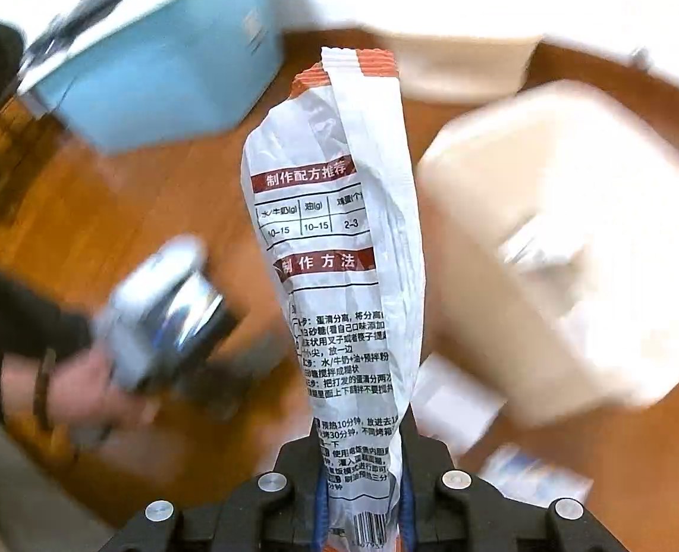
Can you tell how much farther the camera is from the spot at 214,140 than from the spot at 360,207? Tell me briefly.
The spot at 214,140 sits 64cm further back.

Depth estimate for the light blue box at 175,72, please. Tell me briefly.
I'd say 60cm.

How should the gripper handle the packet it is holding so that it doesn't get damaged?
Hold it with a gentle but steady grip, because the thin, crinkly wrapper could tear if squeezed too hard.

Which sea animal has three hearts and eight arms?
An octopus

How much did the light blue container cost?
The photo can't tell me that.

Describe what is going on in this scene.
A black gripper holds up a crumpled, mostly white packet printed with Chinese text over a brown wooden floor. Behind it are a light blue container and pale beige bins, all blurred. On the left, a person's hand is holding a grey device.

